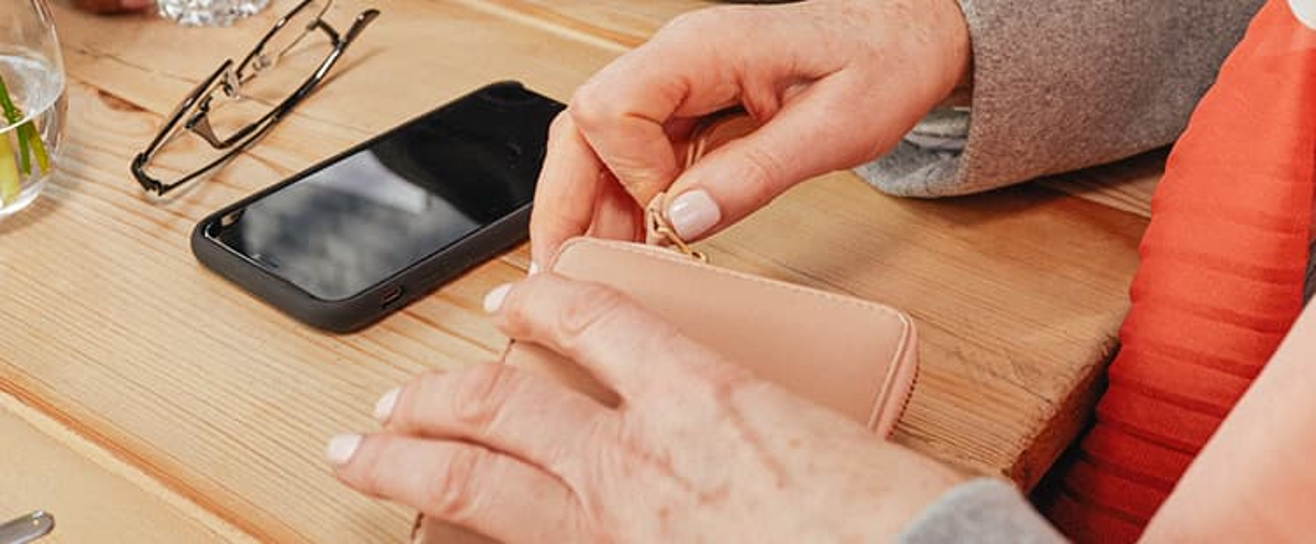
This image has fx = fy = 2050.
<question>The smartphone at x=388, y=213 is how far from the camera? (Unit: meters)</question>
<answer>0.668 meters or so.</answer>
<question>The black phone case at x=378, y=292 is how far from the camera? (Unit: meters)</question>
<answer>0.627 meters or so.</answer>
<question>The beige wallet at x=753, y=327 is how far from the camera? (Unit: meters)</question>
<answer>0.540 meters or so.</answer>
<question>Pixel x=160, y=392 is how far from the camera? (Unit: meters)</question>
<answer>0.600 meters or so.</answer>
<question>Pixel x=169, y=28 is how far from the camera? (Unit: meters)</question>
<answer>0.804 meters or so.</answer>
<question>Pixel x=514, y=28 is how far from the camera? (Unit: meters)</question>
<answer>0.806 meters or so.</answer>
